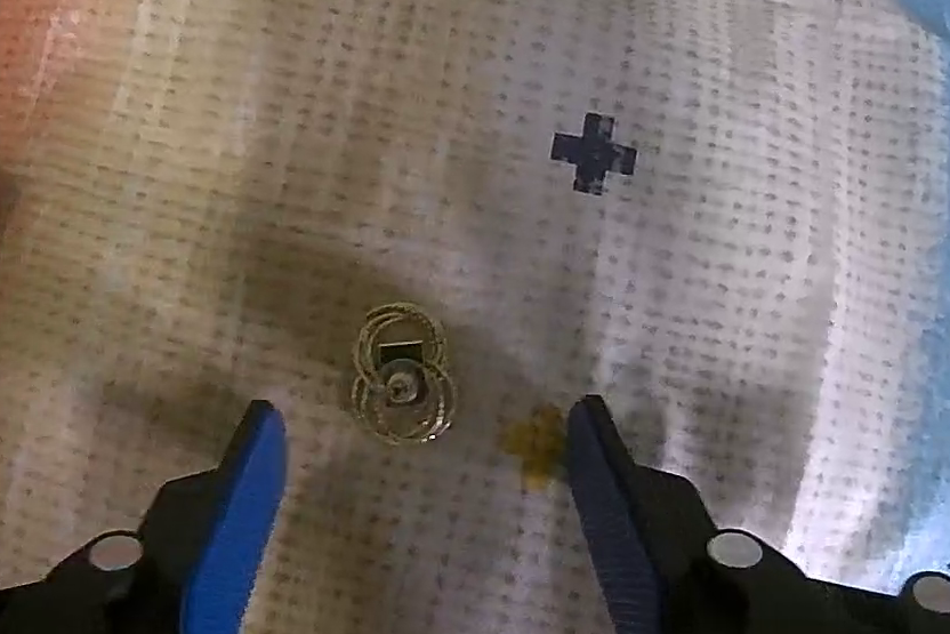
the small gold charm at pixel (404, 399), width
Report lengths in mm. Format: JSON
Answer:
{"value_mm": 17}
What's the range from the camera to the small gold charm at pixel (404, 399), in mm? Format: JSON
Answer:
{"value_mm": 122}
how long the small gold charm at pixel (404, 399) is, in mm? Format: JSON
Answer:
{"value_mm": 25}
